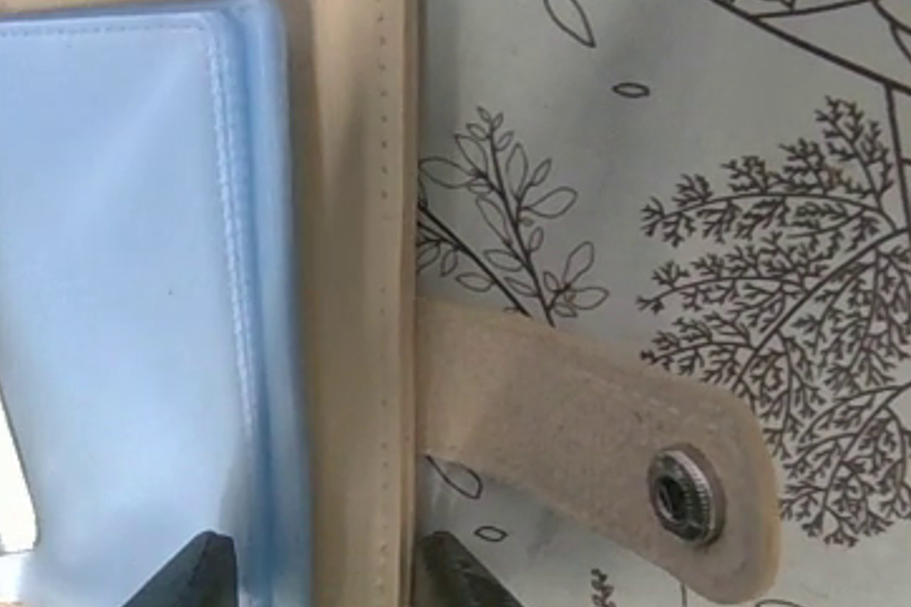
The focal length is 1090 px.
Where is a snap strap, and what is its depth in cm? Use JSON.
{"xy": [587, 449], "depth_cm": 13.2}
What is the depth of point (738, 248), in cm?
12.3
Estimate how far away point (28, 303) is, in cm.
16.1
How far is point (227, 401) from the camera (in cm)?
15.0
